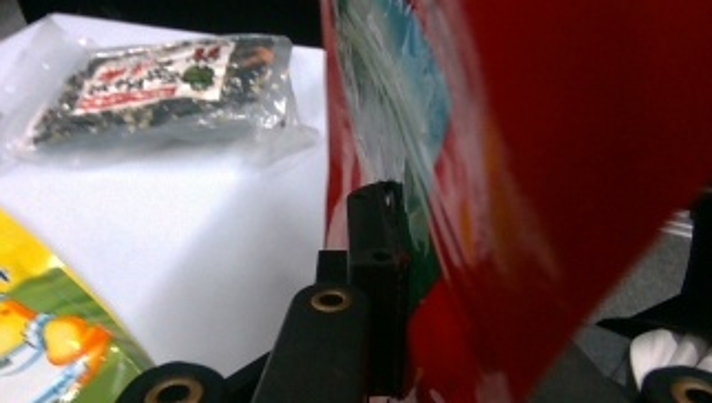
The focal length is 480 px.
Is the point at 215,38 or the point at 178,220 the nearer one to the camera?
the point at 178,220

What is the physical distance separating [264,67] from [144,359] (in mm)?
241

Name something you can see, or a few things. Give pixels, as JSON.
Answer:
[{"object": "packet", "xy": [582, 109]}]

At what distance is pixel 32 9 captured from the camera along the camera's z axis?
1.240m

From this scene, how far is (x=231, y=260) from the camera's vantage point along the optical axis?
285 millimetres

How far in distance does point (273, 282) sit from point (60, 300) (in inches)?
4.34

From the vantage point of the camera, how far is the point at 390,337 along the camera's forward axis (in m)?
0.083

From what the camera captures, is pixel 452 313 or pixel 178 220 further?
pixel 178 220

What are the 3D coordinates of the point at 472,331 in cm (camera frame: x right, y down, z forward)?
(1.6, 1.8, 6.5)

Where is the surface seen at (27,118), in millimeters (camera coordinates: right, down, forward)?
(-260, -66, 371)

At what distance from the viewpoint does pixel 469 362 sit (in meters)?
0.067

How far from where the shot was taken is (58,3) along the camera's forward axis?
118.6 cm

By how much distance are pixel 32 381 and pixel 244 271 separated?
114 millimetres

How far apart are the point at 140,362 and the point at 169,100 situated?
0.651 ft

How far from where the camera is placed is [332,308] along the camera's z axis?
73 millimetres

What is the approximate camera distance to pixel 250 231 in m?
0.303

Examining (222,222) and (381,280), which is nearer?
(381,280)

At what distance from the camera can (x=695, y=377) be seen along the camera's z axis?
0.202 feet
